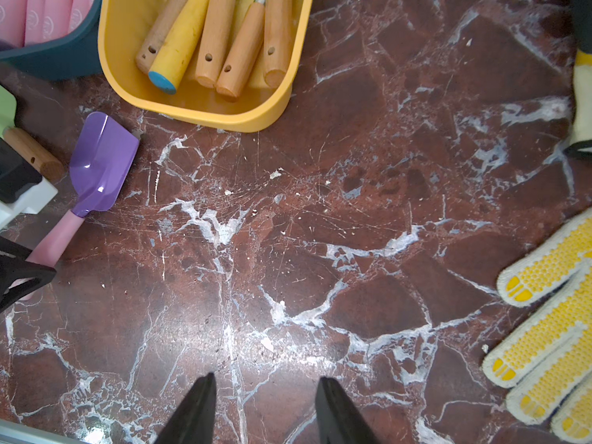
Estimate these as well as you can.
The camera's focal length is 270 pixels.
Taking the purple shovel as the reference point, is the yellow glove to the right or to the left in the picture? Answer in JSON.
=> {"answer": "right"}
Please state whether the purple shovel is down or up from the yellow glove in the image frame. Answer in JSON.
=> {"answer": "up"}
